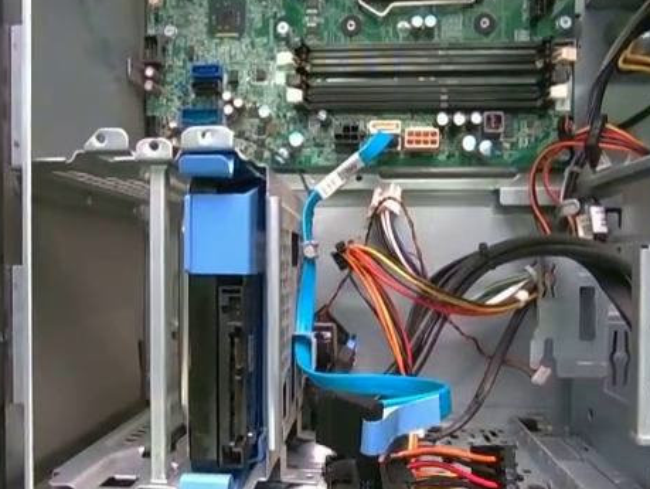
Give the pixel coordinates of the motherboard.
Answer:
(425, 9)

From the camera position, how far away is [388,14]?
32.9cm

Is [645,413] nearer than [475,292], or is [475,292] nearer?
[645,413]

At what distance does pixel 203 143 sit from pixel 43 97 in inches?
3.91

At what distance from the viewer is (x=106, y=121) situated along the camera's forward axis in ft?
0.958

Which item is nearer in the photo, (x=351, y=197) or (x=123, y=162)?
(x=123, y=162)

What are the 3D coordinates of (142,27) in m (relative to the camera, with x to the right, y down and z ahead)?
(-0.108, -0.128, 0.336)

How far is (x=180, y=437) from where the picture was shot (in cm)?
19.6

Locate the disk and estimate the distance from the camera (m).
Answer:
[220, 350], 0.190 m

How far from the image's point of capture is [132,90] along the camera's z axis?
0.323m

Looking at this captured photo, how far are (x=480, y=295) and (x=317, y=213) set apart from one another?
10.6 centimetres

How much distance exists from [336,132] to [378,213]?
0.169ft

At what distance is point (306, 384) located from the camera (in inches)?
11.81

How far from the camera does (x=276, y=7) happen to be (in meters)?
0.333

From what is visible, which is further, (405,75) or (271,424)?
(405,75)

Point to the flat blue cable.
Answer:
(397, 398)

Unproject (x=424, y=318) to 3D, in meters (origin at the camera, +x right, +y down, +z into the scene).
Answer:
(0.049, 0.037, 0.277)

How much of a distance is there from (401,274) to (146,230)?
0.548ft

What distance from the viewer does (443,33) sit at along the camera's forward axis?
0.326 m

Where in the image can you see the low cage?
[106, 172]

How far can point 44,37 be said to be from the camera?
0.239 m
